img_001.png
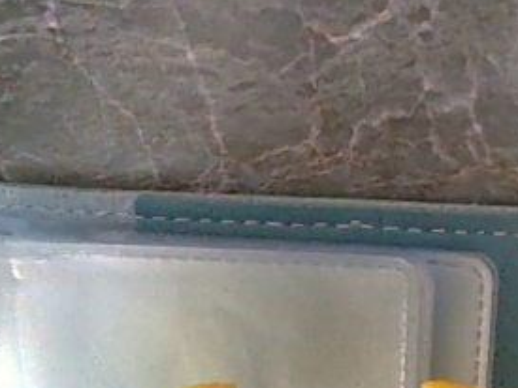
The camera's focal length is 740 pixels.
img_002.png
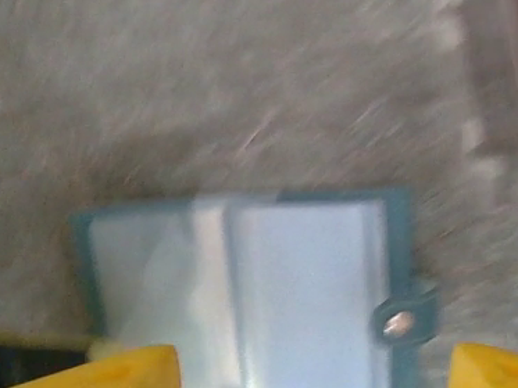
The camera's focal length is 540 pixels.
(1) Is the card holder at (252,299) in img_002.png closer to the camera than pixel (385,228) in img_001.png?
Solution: no
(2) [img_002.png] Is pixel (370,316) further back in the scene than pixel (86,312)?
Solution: no
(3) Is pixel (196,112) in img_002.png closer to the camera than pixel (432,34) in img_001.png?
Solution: no
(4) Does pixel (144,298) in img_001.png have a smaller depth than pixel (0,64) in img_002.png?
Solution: yes
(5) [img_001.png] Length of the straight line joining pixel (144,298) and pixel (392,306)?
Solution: 3.4 centimetres
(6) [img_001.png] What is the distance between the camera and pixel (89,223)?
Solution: 10.6 centimetres
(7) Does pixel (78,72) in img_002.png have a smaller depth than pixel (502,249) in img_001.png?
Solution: no
